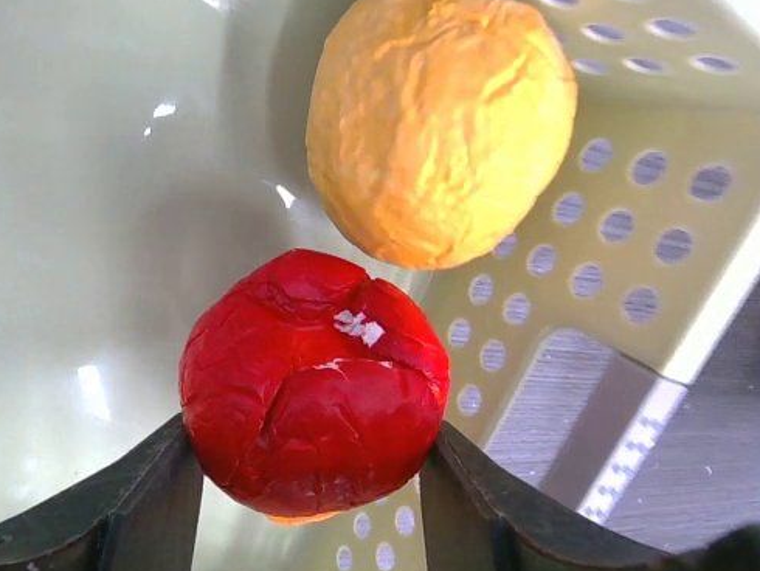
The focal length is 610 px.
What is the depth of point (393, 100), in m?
0.124
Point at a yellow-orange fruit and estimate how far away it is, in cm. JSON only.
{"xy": [444, 107], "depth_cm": 12.0}
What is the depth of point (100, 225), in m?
0.153
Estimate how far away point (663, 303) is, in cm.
13.5
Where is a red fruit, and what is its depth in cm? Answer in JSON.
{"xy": [317, 368], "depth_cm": 11.6}
